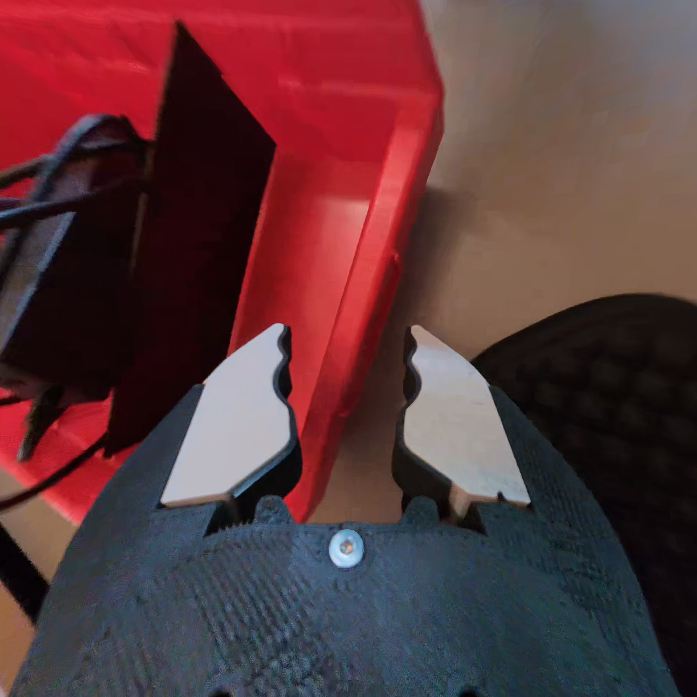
The camera is separated from the black divider seen at (x=196, y=233) by 15 cm.
Taking depth into account, the black textured mat seen at (x=611, y=415) and the black divider seen at (x=196, y=233) are 22 cm apart.
The segment joining pixel (x=26, y=387) and the red bin seen at (x=377, y=211) has a length of 15 cm.
